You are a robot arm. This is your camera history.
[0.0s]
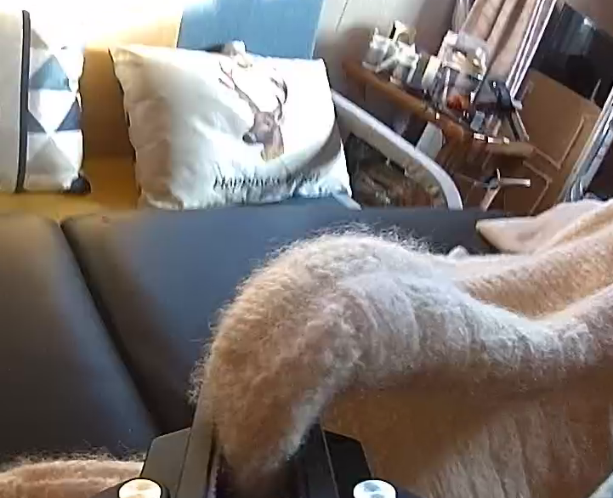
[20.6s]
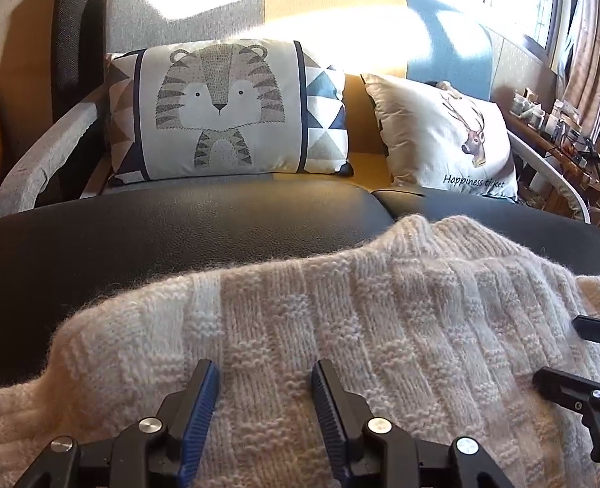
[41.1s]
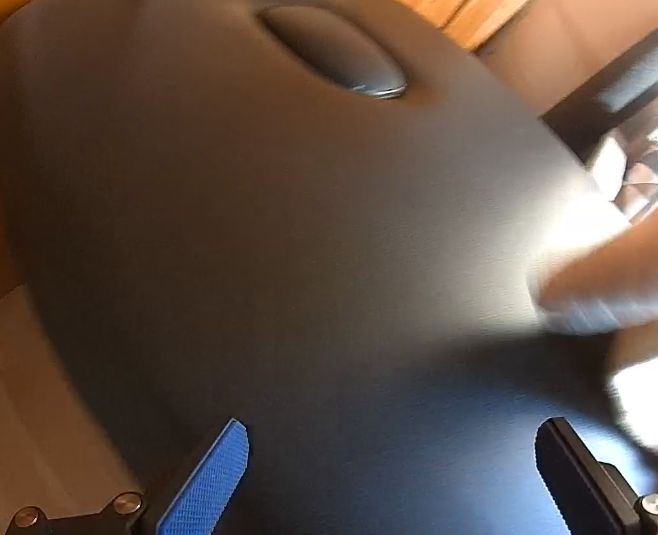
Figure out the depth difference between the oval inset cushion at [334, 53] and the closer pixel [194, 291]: The distance from the camera to the oval inset cushion at [334, 53] exceeds that to pixel [194, 291] by 0.15 m.
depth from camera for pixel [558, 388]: By my estimate, pixel [558, 388] is 0.19 m from the camera.
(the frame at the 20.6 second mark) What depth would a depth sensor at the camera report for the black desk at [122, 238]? The camera depth at the black desk at [122, 238] is 0.19 m.
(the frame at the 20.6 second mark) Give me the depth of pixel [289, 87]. The camera's distance to pixel [289, 87] comes out to 0.55 m.
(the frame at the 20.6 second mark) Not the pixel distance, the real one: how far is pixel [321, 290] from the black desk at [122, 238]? Taking depth into account, pixel [321, 290] and the black desk at [122, 238] are 0.14 m apart.
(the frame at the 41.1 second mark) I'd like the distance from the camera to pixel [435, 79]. The camera's distance to pixel [435, 79] comes out to 0.35 m.
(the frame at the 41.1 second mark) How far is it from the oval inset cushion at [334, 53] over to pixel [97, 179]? The segment joining the oval inset cushion at [334, 53] and pixel [97, 179] has a length of 0.22 m.
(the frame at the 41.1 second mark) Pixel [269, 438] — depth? In camera coordinates, pixel [269, 438] has a depth of 0.12 m.
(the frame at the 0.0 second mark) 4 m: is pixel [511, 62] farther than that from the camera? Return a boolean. false
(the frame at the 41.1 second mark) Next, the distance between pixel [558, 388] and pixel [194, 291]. From pixel [558, 388] to pixel [194, 291] it is 0.19 m.
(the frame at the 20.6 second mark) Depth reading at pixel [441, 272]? The z-distance from the camera to pixel [441, 272] is 0.16 m.
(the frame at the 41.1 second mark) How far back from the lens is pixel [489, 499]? The picture puts pixel [489, 499] at a depth of 0.14 m.
